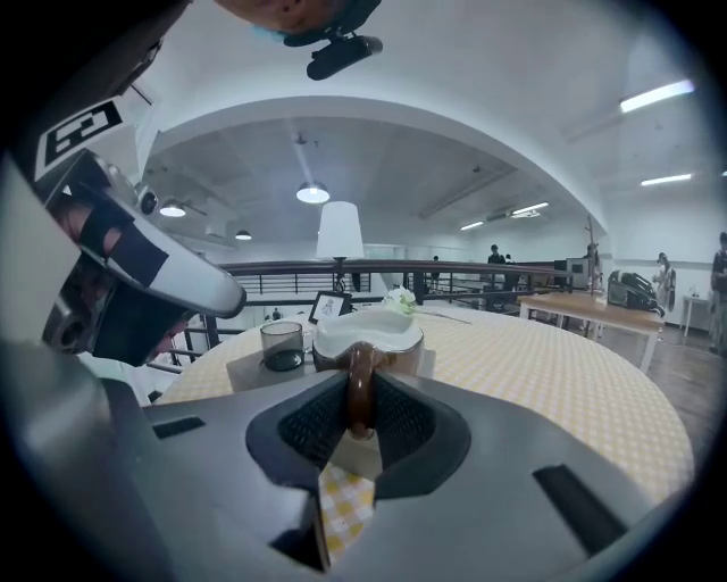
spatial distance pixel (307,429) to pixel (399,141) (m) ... 3.45
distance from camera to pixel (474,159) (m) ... 2.48
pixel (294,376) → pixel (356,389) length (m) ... 0.12
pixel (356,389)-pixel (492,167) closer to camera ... pixel (356,389)
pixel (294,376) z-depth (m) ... 0.18
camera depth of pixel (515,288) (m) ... 2.63
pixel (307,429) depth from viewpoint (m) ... 0.06
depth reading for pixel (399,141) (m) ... 2.34
